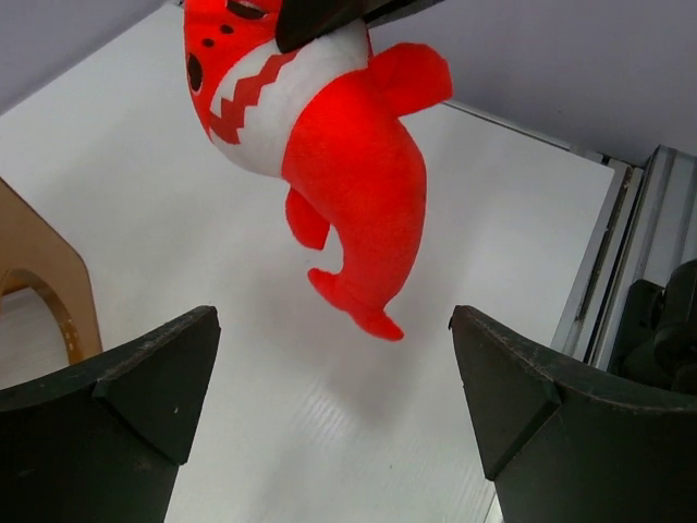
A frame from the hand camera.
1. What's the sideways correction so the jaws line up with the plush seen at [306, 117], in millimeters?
15 millimeters left
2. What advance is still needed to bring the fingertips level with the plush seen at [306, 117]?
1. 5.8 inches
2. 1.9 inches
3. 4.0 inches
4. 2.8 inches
3
